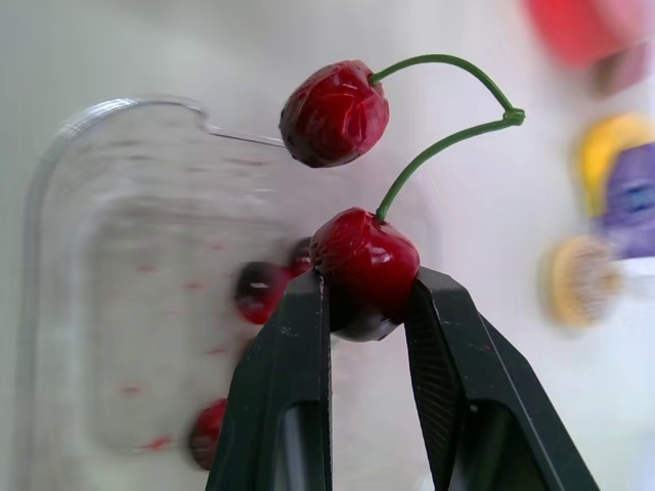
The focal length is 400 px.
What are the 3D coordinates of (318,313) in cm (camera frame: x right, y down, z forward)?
(-0.2, 1.2, 7.4)

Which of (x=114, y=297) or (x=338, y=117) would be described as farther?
(x=114, y=297)

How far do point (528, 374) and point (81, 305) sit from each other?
168 mm

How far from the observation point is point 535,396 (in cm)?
6.1

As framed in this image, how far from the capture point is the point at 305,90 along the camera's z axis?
0.10 m

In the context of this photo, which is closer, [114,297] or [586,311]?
[114,297]

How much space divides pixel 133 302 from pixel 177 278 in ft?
0.07

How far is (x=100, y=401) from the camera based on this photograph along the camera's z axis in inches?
6.49

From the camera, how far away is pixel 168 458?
0.583 ft

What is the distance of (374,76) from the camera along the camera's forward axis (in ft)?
0.33

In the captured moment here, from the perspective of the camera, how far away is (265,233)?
213 mm

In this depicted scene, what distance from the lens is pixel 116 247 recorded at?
0.18m

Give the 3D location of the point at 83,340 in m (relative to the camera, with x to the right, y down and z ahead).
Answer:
(-0.100, 0.039, 0.165)

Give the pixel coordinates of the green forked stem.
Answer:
(450, 143)

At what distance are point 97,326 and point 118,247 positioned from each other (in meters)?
0.03

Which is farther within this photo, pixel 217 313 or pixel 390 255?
pixel 217 313

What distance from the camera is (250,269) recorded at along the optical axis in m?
0.20

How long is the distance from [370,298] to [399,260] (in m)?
0.01
